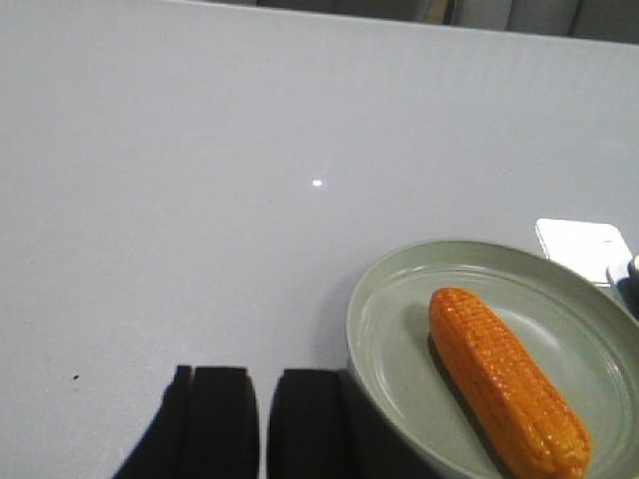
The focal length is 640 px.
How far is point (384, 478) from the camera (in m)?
0.080
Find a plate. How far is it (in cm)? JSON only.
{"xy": [394, 359], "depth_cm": 40.8}
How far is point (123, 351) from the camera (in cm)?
40.4
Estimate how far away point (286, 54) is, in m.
0.713
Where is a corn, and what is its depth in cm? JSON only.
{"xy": [506, 386], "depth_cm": 36.1}
